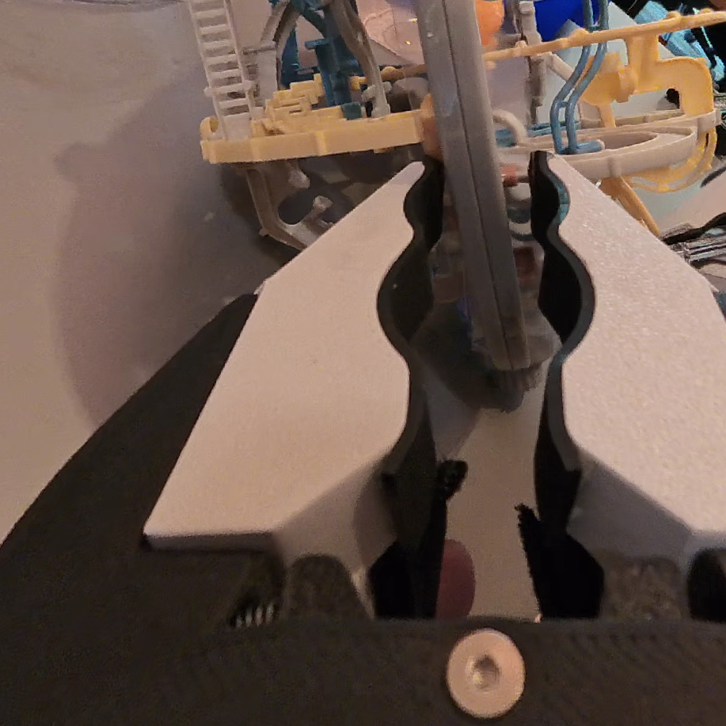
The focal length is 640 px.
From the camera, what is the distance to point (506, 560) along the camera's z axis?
0.213m

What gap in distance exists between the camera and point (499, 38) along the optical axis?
0.430 feet

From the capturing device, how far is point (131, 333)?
0.659 feet

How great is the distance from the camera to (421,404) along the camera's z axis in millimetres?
80

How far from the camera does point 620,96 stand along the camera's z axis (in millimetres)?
167

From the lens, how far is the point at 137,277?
0.209 m

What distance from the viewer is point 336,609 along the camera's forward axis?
0.209 feet
